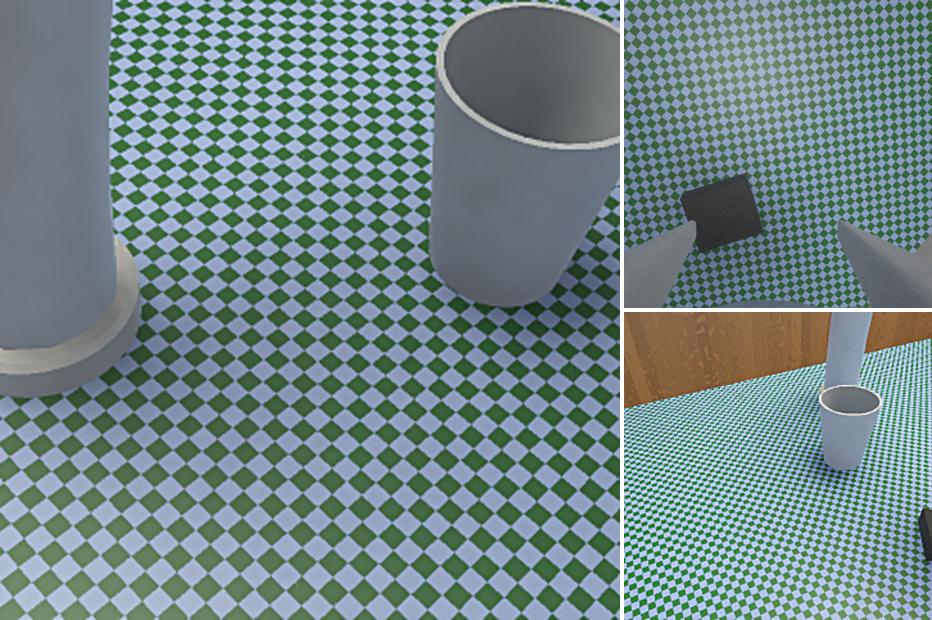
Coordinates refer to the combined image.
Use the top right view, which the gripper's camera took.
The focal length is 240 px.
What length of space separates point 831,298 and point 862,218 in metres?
0.108

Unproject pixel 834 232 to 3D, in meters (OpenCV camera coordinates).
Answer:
(0.068, 0.094, 0.287)

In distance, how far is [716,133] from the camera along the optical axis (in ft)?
0.831

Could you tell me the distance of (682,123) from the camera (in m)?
0.247

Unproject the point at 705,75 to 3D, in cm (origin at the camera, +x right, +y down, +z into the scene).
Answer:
(-7.7, -8.2, 24.4)

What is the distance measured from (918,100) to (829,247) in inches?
7.85

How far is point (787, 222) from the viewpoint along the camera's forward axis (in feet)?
0.909

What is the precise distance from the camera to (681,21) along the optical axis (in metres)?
0.235

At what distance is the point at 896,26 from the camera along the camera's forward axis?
10.48 inches

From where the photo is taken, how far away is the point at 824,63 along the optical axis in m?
0.260

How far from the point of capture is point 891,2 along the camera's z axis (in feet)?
0.861

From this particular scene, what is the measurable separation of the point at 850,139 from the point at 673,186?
20.6 centimetres

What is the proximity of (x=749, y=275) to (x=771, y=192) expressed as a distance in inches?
4.12

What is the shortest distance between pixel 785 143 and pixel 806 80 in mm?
72

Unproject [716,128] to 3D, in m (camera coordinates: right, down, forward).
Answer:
(-0.067, -0.028, 0.253)

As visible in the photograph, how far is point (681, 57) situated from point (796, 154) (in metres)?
0.161

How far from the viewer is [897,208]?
11.57 inches

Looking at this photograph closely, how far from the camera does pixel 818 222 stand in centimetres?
28.2
